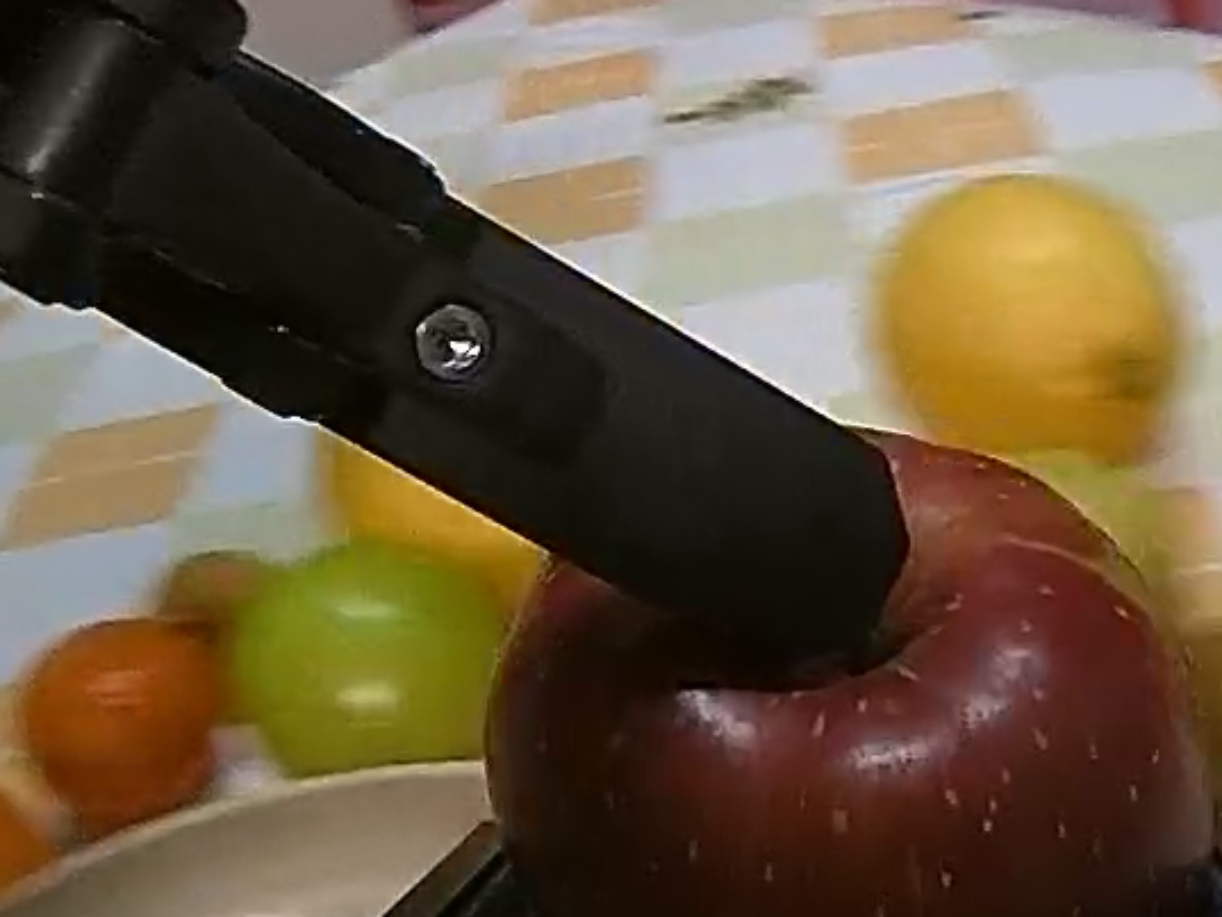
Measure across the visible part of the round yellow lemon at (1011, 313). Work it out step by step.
Physical span: about 5.6 cm
Edge pixels: (872, 301), (1180, 329)
Span in pixels = sqrt((1180 - 872)^2 + (329 - 301)^2) = 309 px
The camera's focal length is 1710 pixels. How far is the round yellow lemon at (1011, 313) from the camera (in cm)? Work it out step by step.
Distance = focal length * physical span / span in pixels = 1710 * 5.6 / 309 = 31.0 cm
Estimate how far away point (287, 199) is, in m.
0.09
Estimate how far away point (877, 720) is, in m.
0.11
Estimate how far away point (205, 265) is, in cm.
9.3
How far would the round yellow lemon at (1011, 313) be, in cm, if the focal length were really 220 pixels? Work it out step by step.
Distance = focal length * physical span / span in pixels = 220 * 5.6 / 309 = 4.0 cm
